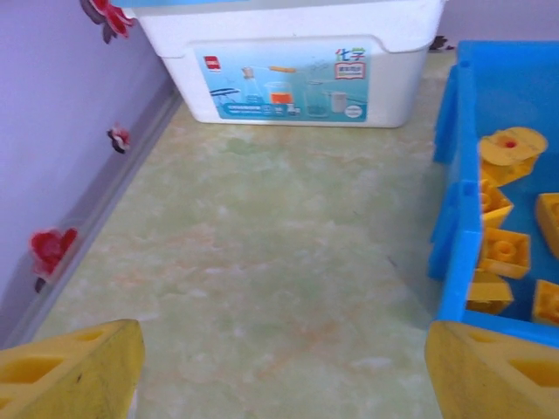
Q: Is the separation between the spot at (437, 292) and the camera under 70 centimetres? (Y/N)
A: Y
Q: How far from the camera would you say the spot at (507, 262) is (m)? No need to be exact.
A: 0.27 metres, roughly.
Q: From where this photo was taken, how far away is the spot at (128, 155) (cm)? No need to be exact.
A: It's 51 centimetres away.
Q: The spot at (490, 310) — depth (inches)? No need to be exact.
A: Somewhere near 10 inches.
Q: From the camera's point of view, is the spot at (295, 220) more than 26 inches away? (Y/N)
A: N
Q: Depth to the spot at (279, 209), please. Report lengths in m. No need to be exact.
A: Maybe 0.36 metres.
